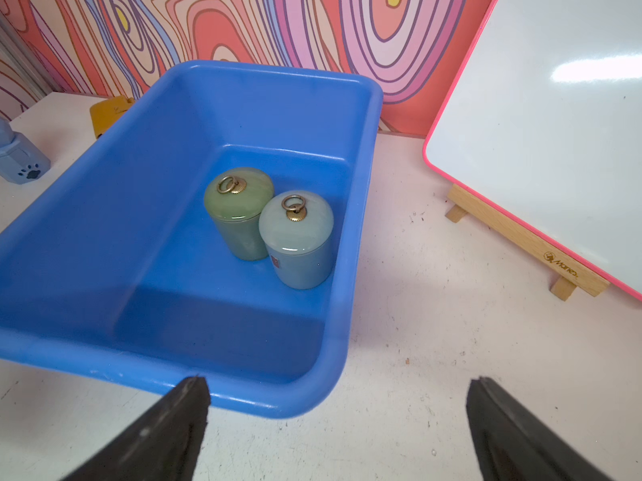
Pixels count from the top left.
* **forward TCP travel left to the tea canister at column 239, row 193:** 22.8 centimeters
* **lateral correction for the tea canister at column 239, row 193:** left by 11.9 centimeters
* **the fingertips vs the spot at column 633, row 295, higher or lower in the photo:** lower
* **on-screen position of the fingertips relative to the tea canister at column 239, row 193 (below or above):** below
